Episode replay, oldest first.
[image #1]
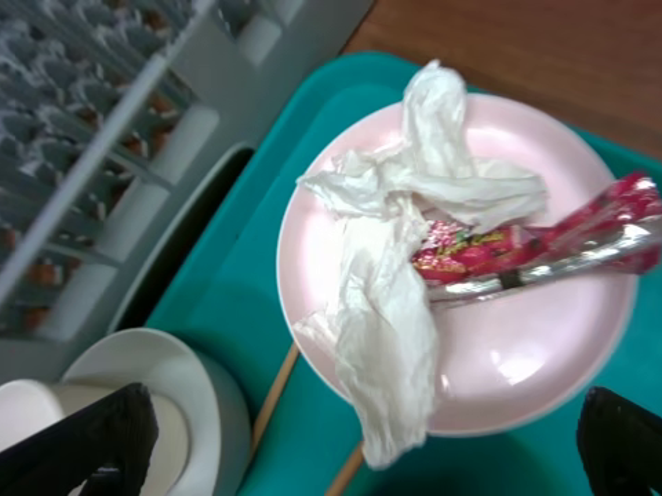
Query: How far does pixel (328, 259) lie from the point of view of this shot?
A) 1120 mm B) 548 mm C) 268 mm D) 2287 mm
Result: C)
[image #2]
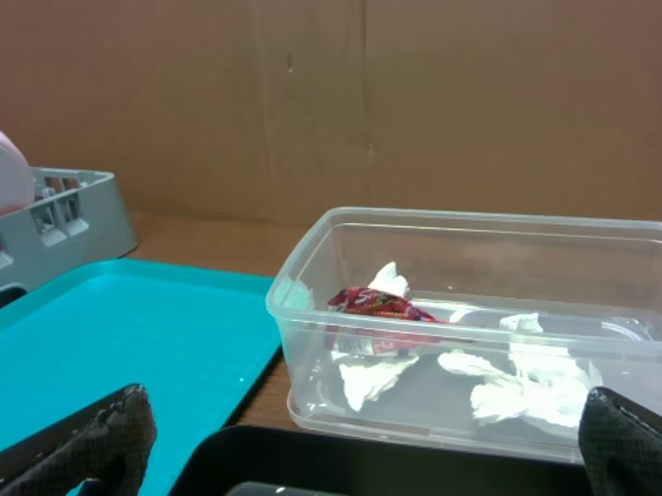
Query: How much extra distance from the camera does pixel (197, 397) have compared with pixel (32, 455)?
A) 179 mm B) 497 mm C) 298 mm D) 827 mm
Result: C)
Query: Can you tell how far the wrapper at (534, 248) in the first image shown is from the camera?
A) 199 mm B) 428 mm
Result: A)
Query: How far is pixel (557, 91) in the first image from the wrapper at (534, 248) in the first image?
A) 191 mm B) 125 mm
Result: B)
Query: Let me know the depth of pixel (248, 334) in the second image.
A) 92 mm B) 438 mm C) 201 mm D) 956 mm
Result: B)
